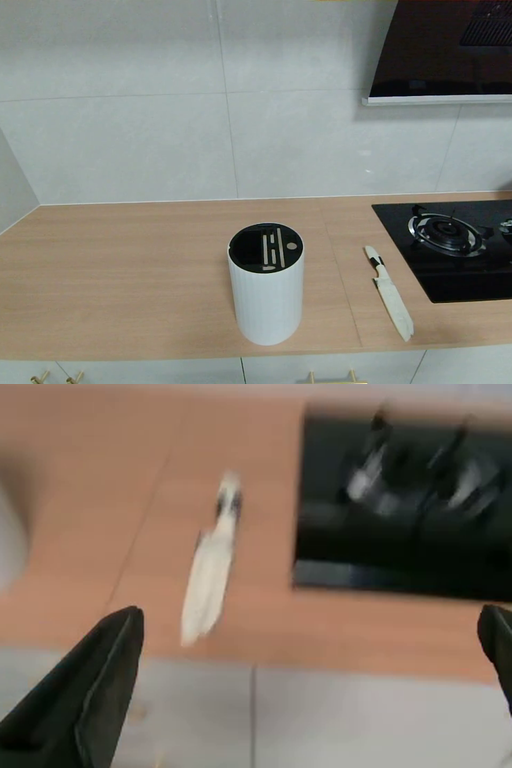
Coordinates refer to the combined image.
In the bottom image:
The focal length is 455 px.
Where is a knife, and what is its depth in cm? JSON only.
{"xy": [209, 581], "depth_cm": 48.7}
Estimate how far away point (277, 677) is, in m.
0.52
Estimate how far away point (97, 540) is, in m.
0.53
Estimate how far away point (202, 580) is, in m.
0.49
